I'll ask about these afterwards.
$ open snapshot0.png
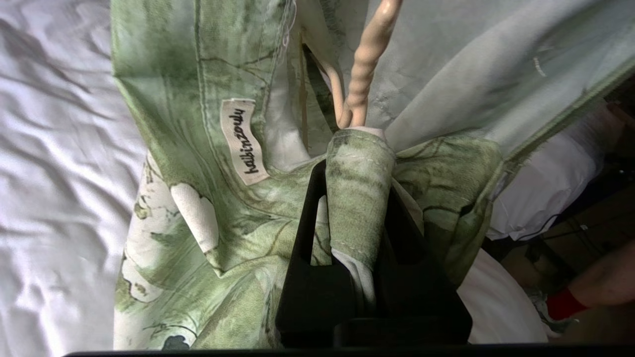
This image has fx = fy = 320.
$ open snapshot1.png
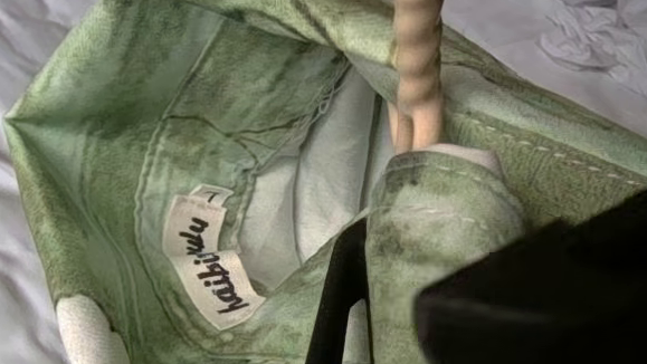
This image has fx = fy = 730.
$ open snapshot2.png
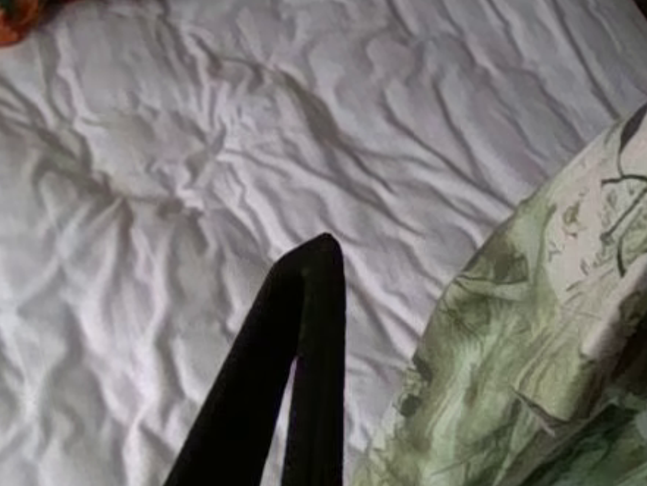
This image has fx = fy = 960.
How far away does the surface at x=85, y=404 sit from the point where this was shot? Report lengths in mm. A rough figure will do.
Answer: about 766 millimeters
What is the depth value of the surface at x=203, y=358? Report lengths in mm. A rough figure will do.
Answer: about 801 millimeters
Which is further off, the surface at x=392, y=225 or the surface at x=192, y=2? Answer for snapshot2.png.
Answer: the surface at x=192, y=2
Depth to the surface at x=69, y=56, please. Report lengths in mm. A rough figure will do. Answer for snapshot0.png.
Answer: about 442 millimeters
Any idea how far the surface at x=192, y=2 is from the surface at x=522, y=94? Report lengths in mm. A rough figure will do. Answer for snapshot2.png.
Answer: about 377 millimeters
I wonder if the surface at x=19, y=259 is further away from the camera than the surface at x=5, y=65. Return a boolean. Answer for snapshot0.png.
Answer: false
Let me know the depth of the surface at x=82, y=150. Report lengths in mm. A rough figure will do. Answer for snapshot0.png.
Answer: about 367 millimeters
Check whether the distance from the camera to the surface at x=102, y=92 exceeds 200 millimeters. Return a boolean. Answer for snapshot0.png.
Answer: true
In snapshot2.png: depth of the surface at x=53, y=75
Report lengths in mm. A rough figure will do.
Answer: about 966 millimeters
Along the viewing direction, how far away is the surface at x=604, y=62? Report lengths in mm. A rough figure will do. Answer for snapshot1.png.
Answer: about 1172 millimeters
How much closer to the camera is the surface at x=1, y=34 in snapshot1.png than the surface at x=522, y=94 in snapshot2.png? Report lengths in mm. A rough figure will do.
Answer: 396 millimeters
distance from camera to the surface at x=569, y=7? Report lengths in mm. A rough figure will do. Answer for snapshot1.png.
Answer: about 1246 millimeters
